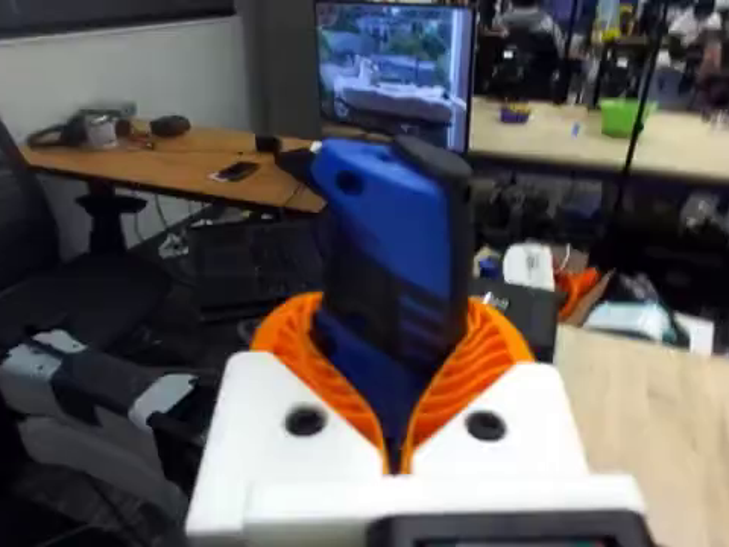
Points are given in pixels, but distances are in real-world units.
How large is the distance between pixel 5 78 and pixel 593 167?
217.2 centimetres

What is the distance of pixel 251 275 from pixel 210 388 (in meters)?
0.576

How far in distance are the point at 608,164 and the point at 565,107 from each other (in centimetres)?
89.9

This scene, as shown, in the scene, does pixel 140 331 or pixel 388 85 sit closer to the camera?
pixel 388 85

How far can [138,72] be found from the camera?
2569 millimetres

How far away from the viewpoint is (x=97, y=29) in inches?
92.80

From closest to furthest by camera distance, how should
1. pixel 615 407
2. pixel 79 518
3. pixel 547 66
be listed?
pixel 615 407 → pixel 79 518 → pixel 547 66

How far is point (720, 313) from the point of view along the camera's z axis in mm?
2367

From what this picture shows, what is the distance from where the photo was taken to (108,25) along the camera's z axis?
7.925 ft

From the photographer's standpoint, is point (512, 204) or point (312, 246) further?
point (512, 204)

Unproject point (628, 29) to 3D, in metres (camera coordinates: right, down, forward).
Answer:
(2.082, -1.930, 4.305)

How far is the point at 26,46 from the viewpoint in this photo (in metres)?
2.059

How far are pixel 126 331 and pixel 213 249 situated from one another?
632 mm

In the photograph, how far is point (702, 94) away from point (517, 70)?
383.6cm

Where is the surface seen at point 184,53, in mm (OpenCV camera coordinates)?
(-920, -1126, 2847)

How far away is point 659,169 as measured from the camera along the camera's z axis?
2069 mm

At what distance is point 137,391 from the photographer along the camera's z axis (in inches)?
17.89

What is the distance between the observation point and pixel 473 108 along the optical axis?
2734 mm

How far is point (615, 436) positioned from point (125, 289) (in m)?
1.477

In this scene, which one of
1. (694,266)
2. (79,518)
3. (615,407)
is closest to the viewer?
(615,407)

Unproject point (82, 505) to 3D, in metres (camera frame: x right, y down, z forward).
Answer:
(-0.755, 0.622, 1.516)

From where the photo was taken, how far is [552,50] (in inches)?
160.75

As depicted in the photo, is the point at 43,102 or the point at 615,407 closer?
the point at 615,407
